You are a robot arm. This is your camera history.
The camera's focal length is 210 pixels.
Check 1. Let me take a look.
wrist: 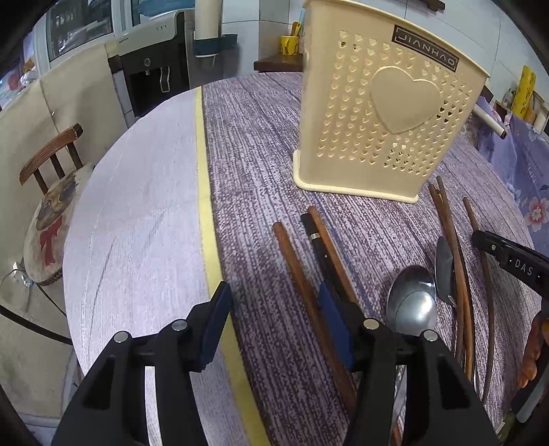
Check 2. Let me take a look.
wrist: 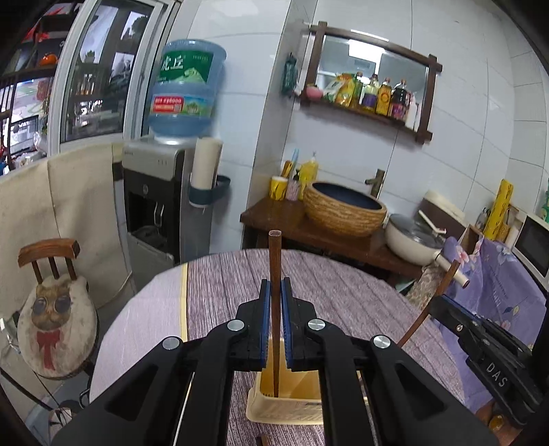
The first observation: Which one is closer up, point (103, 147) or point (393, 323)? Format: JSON {"answer": "point (393, 323)"}
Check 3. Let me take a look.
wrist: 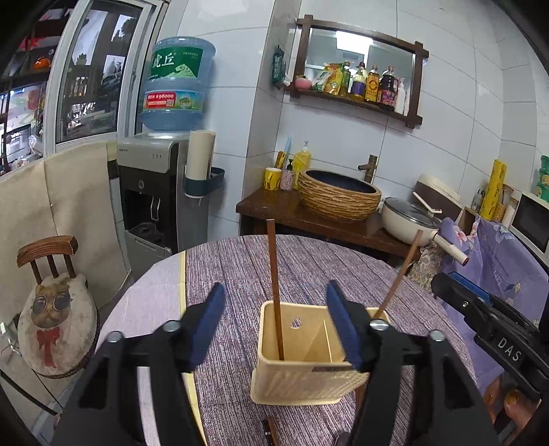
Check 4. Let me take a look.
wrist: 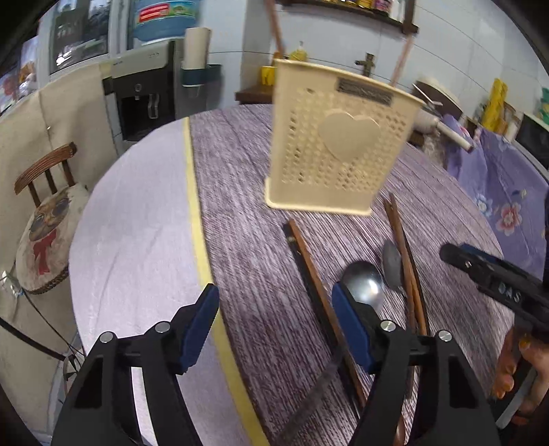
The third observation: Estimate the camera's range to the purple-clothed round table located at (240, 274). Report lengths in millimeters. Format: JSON {"answer_mm": 458}
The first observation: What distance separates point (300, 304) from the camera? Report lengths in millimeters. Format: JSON {"answer_mm": 123}
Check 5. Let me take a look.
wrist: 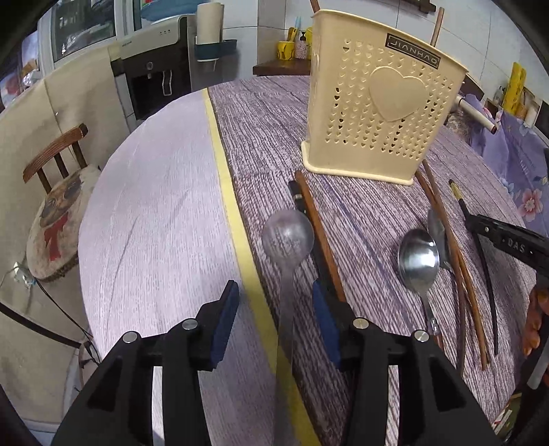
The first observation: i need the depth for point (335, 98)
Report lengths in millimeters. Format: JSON {"answer_mm": 109}
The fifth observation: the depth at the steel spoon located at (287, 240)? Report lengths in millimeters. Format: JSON {"answer_mm": 138}
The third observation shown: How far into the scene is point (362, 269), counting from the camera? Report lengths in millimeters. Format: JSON {"answer_mm": 551}
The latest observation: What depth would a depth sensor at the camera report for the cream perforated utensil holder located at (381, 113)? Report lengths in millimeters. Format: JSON {"answer_mm": 141}
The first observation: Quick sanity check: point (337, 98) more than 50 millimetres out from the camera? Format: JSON {"answer": true}
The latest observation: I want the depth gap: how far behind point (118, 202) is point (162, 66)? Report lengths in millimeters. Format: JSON {"answer_mm": 313}
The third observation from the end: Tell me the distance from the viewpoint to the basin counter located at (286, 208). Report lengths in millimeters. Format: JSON {"answer_mm": 871}
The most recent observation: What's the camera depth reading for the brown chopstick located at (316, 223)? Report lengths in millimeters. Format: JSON {"answer_mm": 160}
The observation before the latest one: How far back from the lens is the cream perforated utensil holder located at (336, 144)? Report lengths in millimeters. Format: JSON {"answer_mm": 173}
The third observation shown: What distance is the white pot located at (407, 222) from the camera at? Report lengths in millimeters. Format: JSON {"answer_mm": 684}
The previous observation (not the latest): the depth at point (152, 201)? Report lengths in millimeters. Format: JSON {"answer_mm": 221}
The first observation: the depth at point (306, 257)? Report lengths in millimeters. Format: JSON {"answer_mm": 143}
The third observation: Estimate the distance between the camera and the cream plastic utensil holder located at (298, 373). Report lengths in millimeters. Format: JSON {"answer_mm": 154}
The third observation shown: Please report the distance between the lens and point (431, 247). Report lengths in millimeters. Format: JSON {"answer_mm": 707}
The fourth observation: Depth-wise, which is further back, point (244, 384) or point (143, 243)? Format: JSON {"answer": "point (143, 243)"}
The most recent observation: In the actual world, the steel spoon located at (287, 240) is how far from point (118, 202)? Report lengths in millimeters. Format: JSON {"answer_mm": 173}
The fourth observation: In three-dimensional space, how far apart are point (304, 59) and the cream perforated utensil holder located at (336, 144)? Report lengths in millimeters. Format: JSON {"answer_mm": 1079}
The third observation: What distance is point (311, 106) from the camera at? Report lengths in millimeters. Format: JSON {"answer_mm": 1000}
